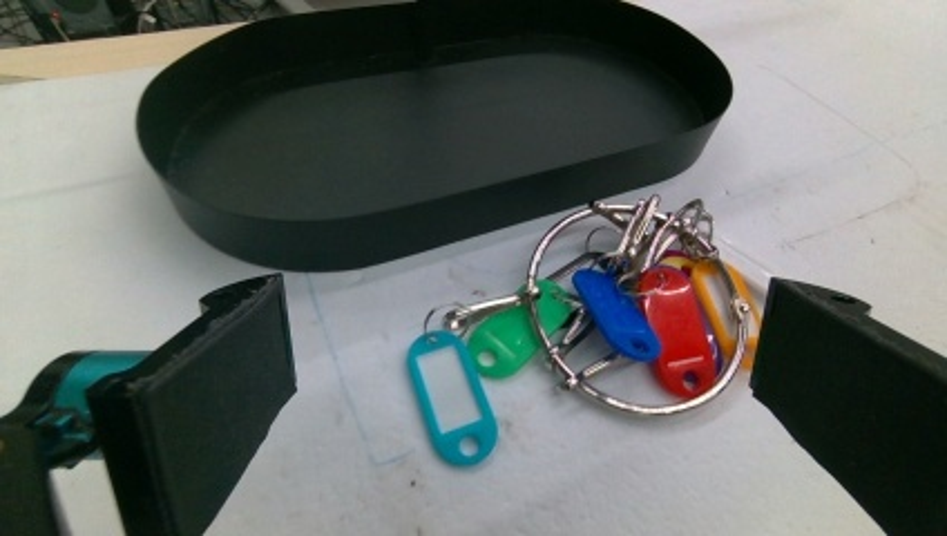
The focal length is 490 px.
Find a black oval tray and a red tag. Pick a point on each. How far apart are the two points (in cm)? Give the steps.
Black oval tray: at (360, 135), depth ≈ 25.2 cm
Red tag: at (684, 367), depth ≈ 17.6 cm
Offset in the image plane ≈ 17.2 cm
Depth offset = 25.2 - 17.6 = 7.6 cm
Total distance = √(offset in the image plane² + depth offset²) = √(17.2² + 7.6²) = 18.8 cm
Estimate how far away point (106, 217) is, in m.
0.205
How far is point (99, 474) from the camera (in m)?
0.144
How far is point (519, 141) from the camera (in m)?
0.261
